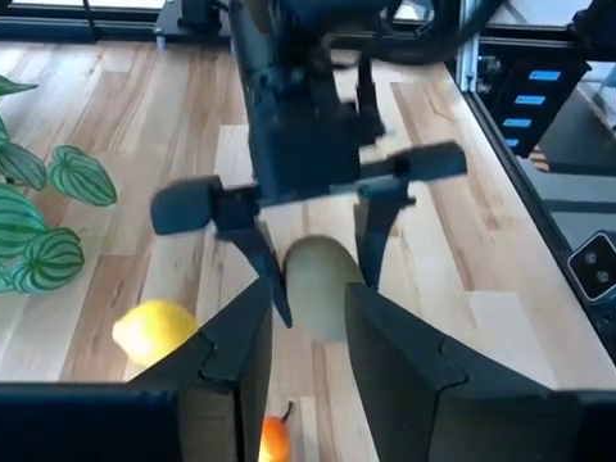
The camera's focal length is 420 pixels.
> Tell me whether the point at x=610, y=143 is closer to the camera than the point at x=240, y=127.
nope
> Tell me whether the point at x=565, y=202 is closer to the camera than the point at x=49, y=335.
nope
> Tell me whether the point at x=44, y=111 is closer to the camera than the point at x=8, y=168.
nope
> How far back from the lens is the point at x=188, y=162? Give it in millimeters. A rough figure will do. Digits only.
430
